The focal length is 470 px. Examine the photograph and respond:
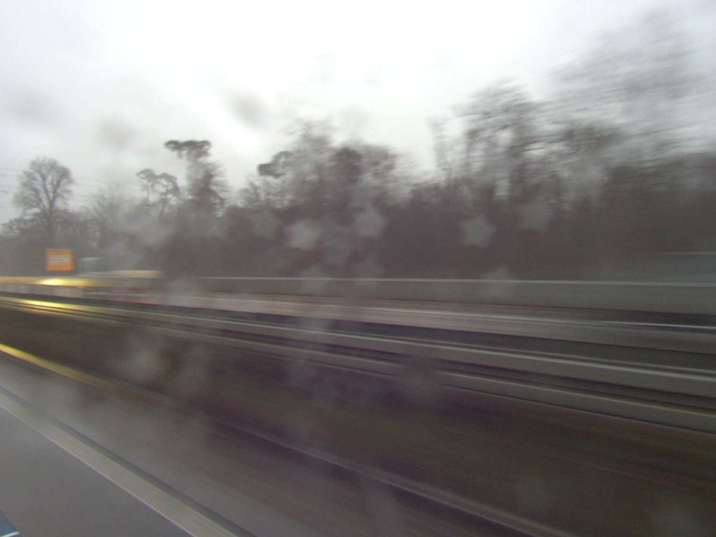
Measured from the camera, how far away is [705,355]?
326 cm

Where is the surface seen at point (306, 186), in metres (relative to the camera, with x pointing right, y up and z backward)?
(-5.06, 7.77, -44.92)

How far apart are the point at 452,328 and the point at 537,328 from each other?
855mm

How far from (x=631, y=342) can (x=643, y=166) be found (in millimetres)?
29821

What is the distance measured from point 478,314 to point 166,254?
57.8m

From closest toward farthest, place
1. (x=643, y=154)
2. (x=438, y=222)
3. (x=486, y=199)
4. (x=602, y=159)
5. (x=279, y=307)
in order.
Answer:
(x=438, y=222), (x=279, y=307), (x=643, y=154), (x=602, y=159), (x=486, y=199)

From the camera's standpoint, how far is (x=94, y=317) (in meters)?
8.00

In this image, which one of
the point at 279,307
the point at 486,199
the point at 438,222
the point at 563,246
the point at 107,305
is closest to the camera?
the point at 563,246

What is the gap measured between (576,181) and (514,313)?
190 ft

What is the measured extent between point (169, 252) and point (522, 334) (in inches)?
2264

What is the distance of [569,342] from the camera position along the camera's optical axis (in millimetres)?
3894

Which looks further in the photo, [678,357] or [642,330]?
[678,357]

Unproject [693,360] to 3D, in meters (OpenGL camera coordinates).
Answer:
(2.22, -0.59, -3.18)

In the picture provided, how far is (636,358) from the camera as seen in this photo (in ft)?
10.4

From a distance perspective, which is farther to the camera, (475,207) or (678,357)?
(475,207)

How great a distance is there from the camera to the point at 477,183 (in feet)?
132

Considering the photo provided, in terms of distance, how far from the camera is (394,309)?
4.16m

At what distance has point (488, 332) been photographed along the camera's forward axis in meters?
4.30

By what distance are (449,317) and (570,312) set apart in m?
0.97

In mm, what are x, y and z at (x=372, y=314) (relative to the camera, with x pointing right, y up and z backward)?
(137, -412, -4381)

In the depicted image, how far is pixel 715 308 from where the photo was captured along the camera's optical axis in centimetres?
285

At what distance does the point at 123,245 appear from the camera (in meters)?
60.8

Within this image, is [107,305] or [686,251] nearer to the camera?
[686,251]
